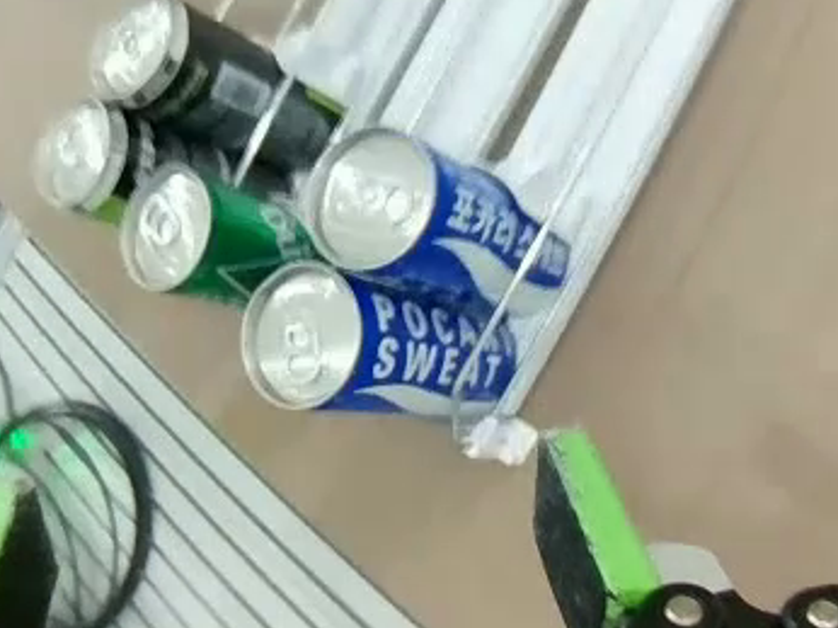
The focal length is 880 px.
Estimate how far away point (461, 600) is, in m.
0.40
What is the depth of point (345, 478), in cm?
44.8
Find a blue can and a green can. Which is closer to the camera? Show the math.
Blue can: pixel (330, 338), depth ≈ 29.7 cm
Green can: pixel (199, 238), depth ≈ 34.1 cm
Compare the depths: 29.7 < 34.1
Closer to the camera: blue can
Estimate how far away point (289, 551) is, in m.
0.63
